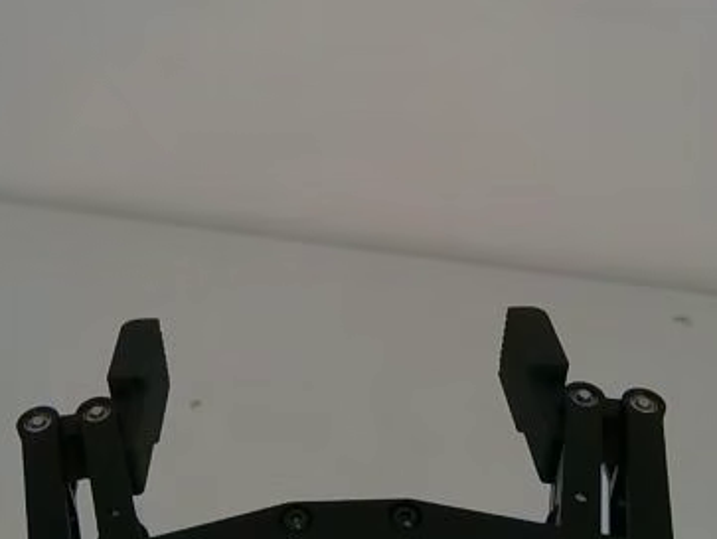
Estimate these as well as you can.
Could you tell me how far apart the surface at (62, 374) and the surface at (259, 247) really are, in cm?

14.1

At what distance from the camera does the surface at (180, 368) appear, in cm?

36.0

For this image, determine the depth of the surface at (62, 374). (Unit: cm)

34.8

What's the range from the camera to the surface at (710, 103), in cm?

39.4

